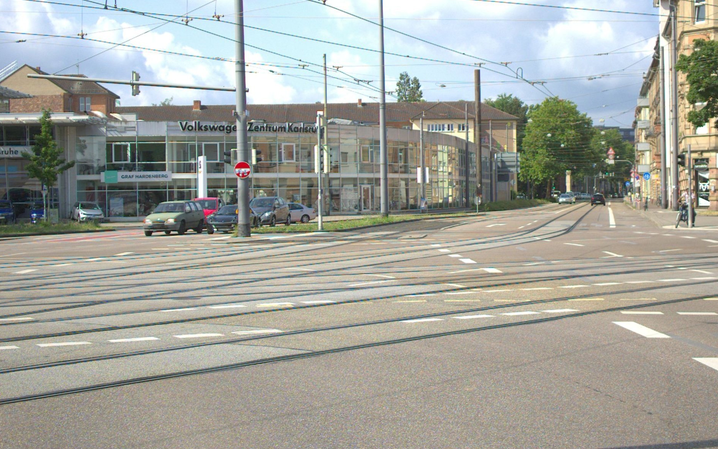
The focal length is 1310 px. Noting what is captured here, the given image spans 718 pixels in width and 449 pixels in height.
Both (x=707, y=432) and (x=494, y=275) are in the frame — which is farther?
(x=494, y=275)

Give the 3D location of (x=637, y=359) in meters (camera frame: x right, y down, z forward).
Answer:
(2.66, 1.28, 12.51)

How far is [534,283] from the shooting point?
22684 millimetres

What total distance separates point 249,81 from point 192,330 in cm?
3340

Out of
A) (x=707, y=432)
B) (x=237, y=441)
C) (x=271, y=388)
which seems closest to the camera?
(x=237, y=441)

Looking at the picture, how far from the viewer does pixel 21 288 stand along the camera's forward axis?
75.8ft

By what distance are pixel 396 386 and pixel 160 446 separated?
3.01 meters

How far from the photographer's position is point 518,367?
11857mm

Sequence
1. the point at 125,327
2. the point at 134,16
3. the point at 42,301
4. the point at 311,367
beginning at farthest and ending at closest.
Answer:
1. the point at 134,16
2. the point at 42,301
3. the point at 125,327
4. the point at 311,367

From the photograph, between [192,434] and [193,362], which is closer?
[192,434]

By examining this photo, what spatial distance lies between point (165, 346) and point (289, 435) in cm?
514

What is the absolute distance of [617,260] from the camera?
30200 mm

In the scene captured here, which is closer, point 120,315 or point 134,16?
point 120,315

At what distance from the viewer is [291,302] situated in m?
18.9

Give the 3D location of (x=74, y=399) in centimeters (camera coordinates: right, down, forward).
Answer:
(-216, 132, 994)

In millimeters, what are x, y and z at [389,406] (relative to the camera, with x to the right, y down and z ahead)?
(228, 1349, 9749)

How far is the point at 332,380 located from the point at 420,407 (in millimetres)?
1499

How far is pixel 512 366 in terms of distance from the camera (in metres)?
12.0

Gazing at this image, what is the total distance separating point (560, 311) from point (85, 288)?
912 cm

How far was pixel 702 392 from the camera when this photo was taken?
34.7 feet

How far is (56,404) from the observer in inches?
383

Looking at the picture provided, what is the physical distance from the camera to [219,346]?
43.9 ft

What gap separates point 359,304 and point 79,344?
5.76m
